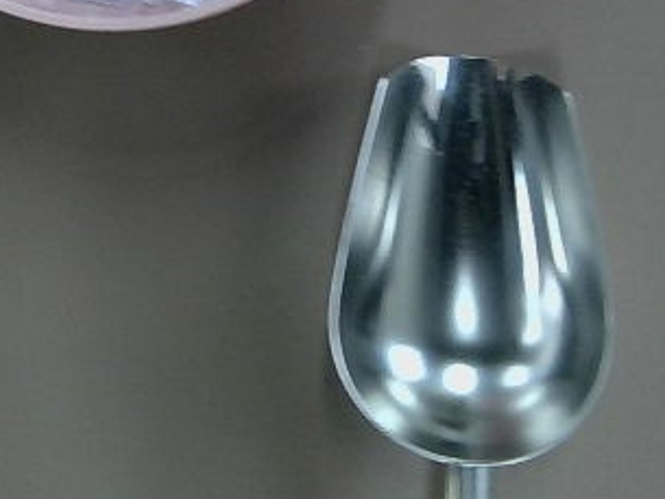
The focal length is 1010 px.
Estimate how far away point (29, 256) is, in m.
0.402
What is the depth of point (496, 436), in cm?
34.9
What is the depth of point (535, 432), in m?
0.349
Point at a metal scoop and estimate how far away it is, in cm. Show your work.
Pixel: (467, 295)
Edge pixels: (334, 360), (602, 360)
Size in pixels = 602 - 334 = 268 px
Actual size ≈ 9.4 cm
Distance = focal length * actual size / size in pixels = 1010 * 9.4 / 268 = 35.4 cm
